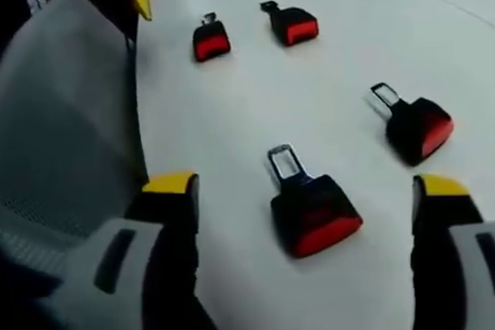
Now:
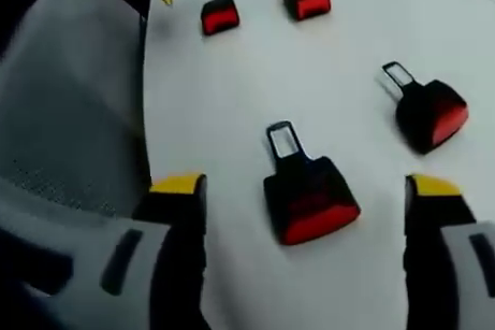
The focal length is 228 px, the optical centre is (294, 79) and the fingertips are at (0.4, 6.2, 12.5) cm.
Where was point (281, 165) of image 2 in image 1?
[285, 185]
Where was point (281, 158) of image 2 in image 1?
[284, 179]
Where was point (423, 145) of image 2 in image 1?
[413, 158]
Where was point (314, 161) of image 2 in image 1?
[315, 180]
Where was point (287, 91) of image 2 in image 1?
[282, 116]
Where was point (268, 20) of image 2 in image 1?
[259, 46]
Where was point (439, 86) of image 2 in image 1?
[425, 103]
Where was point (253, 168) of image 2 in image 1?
[257, 189]
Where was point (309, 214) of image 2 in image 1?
[315, 227]
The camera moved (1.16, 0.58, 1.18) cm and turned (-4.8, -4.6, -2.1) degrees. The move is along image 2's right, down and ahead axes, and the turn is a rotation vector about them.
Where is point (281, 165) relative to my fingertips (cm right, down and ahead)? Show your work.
Match in image 1: (285, 185)
Lens distortion: small
Without the rotation = (285, 185) rotated by (4.8, 4.6, 2.1) degrees = (300, 162)
Disparity in x = 300 − 281 = 19 px
Pixels from centre = 300 − 294 = 6 px
Depth = (focal length × move right − pixels from centre × move ahead) / disparity = (228 × 1.16 − 6 × 1.18) / 19 = (264.48 − 7.08) / 19 = 257.4 / 19 = 13.5 cm
Right of the camera ≈ -0.8 cm
Down from the camera ≈ 5.3 cm
From the fingertips = (right, down, depth) − fingertips = (-0.8, 5.3, 13.5) − (0.4, 6.2, 12.5) = (-1.2, -0.9, 1.0) cm
Would closing now pinch that exact spot? maybe
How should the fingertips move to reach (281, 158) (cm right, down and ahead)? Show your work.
Match in image 1: (284, 179)
Lens distortion: small
Without the rotation = (284, 179) rotated by (4.8, 4.6, 2.1) degrees = (299, 157)
Disparity in x = 299 − 281 = 18 px
Pixels from centre = 299 − 294 = 5 px
Depth = (focal length × move right − pixels from centre × move ahead) / disparity = (228 × 1.16 − 5 × 1.18) / 18 = (264.48 − 5.9) / 18 = 258.58 / 18 = 14.4 cm
Right of the camera ≈ -0.8 cm
Down from the camera ≈ 5.2 cm
From the fingertips = (right, down, depth) − fingertips = (-0.8, 5.2, 14.4) − (0.4, 6.2, 12.5) = (-1.2, -1.0, 1.9) cm
Would closing now pinch that exact spot? no
